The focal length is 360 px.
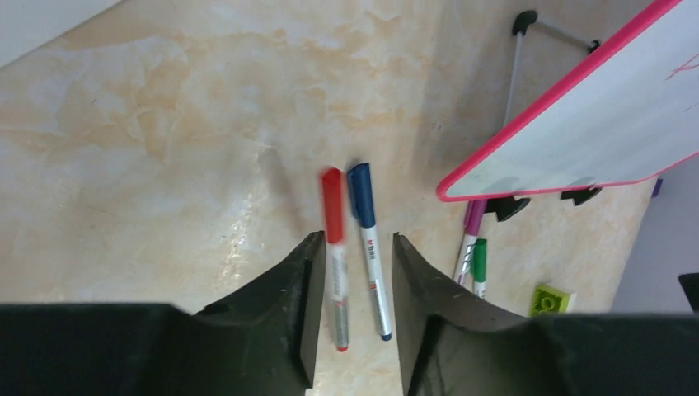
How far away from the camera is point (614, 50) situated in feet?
0.49

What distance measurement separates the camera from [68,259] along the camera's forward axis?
0.15 meters

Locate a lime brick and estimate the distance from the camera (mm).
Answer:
(551, 299), 413 mm

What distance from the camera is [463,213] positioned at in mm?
305

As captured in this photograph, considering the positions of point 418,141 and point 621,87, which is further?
point 418,141

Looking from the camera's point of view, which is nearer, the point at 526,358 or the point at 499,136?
the point at 526,358

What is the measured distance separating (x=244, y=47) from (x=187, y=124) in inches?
1.82

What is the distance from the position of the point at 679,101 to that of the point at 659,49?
4.19 inches

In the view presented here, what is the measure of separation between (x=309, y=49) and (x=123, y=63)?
8.8 centimetres

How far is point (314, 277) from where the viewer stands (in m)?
0.11

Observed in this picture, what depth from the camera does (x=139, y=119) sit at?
0.15 m

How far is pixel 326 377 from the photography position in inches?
10.06

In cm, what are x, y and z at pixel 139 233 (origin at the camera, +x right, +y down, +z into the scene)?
(-10.0, 1.7, 16.4)

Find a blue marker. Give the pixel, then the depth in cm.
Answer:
(363, 206), 22.6 cm

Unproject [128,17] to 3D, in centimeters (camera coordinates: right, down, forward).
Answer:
(-9.2, -7.3, 14.3)

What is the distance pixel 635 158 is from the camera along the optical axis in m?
0.35

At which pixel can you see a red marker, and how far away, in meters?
(333, 214), 0.220 meters

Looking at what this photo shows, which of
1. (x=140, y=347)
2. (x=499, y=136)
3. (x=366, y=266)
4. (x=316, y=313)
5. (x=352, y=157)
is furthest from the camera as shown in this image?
(x=366, y=266)

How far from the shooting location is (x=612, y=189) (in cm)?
49.6

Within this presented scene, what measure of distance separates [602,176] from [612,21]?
0.17 meters
